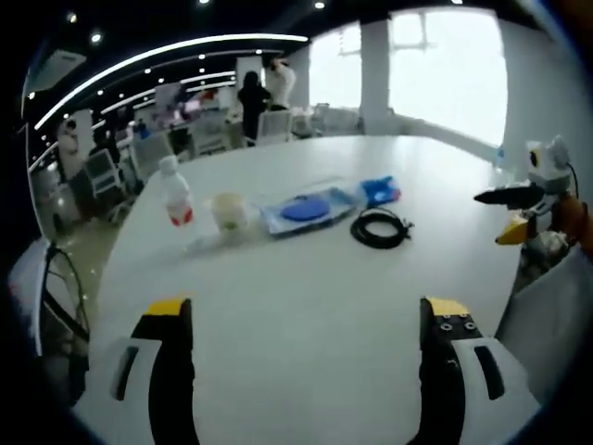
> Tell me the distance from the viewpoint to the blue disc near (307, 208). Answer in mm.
423
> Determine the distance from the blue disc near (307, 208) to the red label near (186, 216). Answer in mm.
245
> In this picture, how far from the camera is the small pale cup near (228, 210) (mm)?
302
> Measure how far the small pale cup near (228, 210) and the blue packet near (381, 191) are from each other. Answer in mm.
358
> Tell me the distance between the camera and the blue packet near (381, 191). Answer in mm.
463
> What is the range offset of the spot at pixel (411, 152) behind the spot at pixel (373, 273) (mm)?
673
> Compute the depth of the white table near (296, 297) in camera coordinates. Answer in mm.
251
